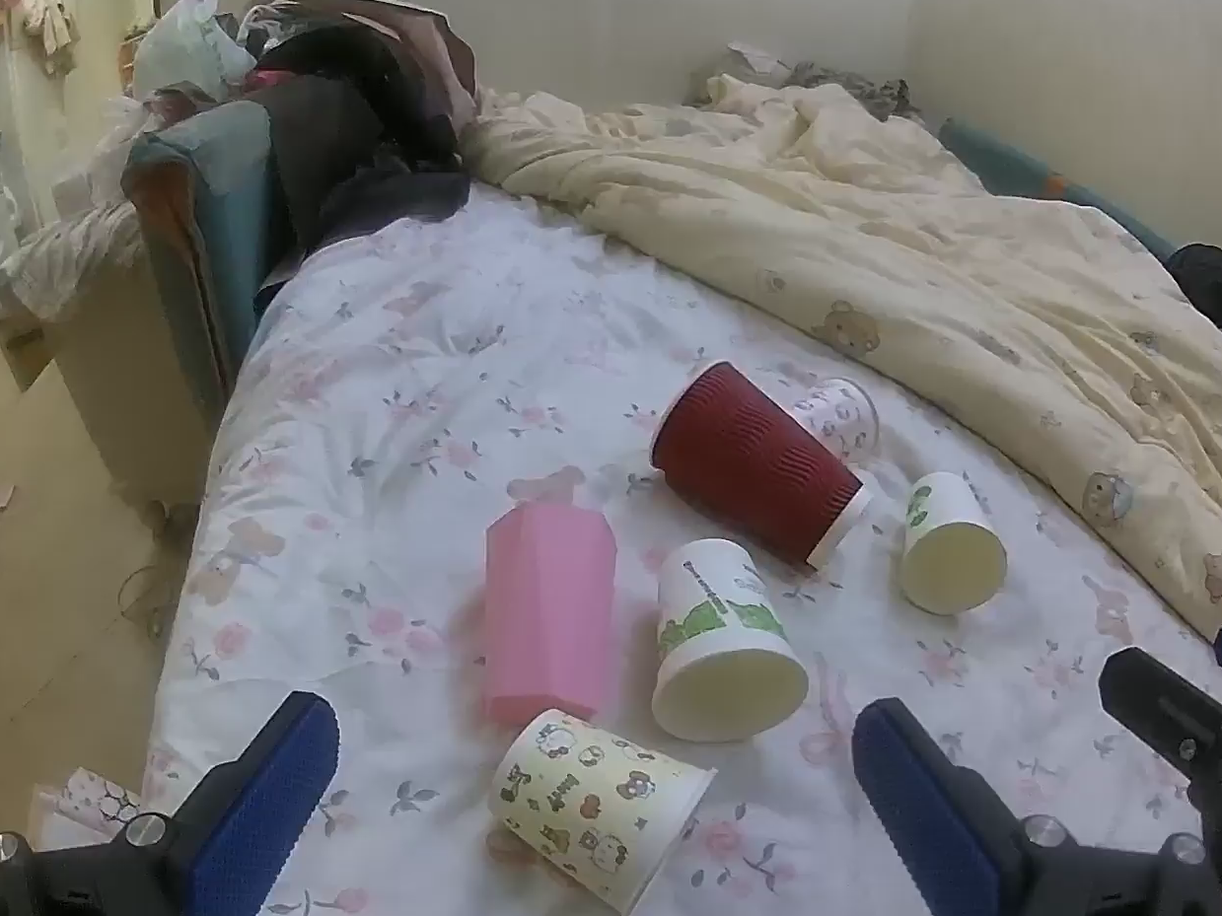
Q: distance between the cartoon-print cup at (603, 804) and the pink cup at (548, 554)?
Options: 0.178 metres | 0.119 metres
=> 0.119 metres
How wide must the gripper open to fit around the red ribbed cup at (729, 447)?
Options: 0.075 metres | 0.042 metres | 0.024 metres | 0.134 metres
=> 0.075 metres
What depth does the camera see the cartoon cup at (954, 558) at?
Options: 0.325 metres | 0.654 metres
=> 0.325 metres
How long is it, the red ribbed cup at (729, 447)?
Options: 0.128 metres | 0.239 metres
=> 0.128 metres
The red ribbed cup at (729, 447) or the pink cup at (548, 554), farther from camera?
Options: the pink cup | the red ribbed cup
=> the red ribbed cup
